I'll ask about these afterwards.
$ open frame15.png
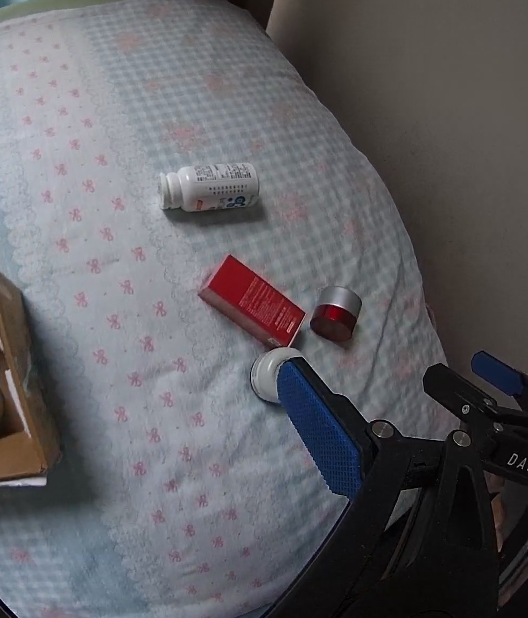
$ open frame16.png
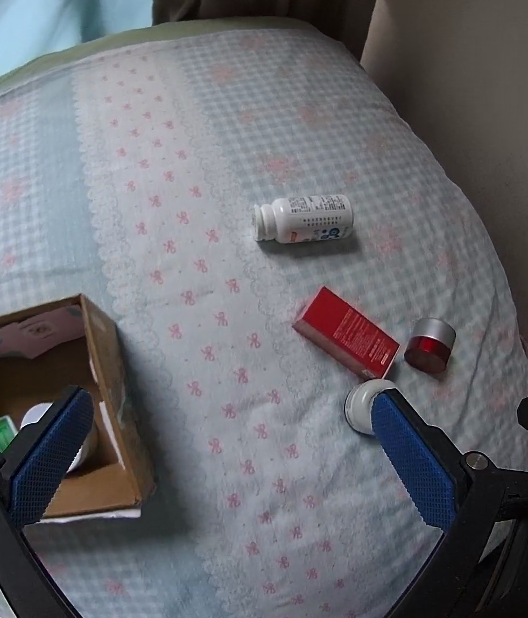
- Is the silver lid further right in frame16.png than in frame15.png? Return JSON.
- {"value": "yes"}
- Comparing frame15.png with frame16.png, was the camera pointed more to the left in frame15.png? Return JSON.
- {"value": "no"}
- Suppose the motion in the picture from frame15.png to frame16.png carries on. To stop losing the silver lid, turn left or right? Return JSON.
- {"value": "right"}
